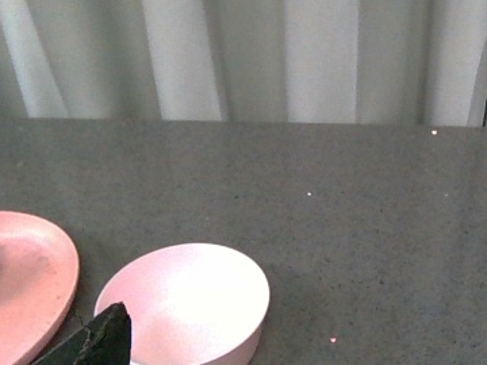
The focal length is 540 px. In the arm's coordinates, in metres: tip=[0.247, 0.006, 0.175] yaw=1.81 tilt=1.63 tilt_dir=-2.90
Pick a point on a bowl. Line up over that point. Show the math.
Bowl: pixel (186, 315)
Going straight down, the gripper lands: below the picture
Gap right in the picture ≈ -0.112 m
Gap up in the picture ≈ 0.255 m
Picture right, in the arm's axes = (cos(yaw), sin(yaw)) = (cos(1.81), sin(1.81)) = (-0.237, 0.972)
Picture up, in the arm's axes = (-sin(yaw), cos(yaw)) = (-0.972, -0.237)
Move = gap right * picture right + gap up * picture up = -0.112 * (-0.237, 0.972) + 0.255 * (-0.972, -0.237) = (-0.221, -0.169) m
Goal = tip + move = (0.247, 0.006) + (-0.221, -0.169) = (0.026, -0.163) m
Distance to move = sqrt((-0.221)^2 + (-0.169)^2) = 0.278 m
Lined up already (within 0.02 m)? 0.278 >= 0.02, so no
